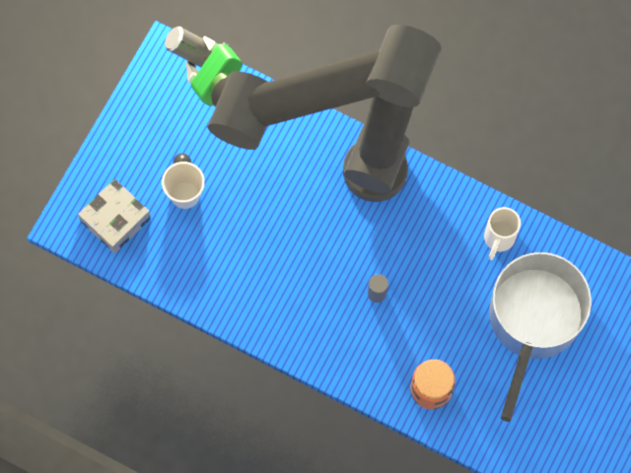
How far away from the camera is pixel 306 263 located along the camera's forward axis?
4.261 m

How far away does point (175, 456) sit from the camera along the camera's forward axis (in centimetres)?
493.7

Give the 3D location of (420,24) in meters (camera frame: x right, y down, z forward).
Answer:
(0.273, -0.553, 5.265)

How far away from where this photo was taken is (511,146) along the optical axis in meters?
5.172

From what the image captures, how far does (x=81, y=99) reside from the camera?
17.054 feet

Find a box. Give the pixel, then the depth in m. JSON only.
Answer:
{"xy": [114, 216], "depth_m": 4.228}

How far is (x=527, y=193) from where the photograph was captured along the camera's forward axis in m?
5.137

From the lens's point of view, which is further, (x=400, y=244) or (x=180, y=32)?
(x=400, y=244)

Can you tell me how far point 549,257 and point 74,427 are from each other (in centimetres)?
139.6

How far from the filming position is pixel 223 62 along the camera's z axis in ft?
12.863

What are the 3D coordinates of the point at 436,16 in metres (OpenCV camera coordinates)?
(0.315, -0.574, 5.272)

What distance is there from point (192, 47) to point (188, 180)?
394 mm

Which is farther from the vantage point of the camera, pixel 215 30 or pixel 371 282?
pixel 215 30

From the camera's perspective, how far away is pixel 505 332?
4121 millimetres

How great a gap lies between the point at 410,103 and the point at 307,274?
672mm

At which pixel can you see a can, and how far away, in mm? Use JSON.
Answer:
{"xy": [187, 46], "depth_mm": 3993}

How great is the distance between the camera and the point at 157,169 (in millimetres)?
4316

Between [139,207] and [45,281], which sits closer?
[139,207]

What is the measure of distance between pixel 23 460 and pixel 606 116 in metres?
1.720
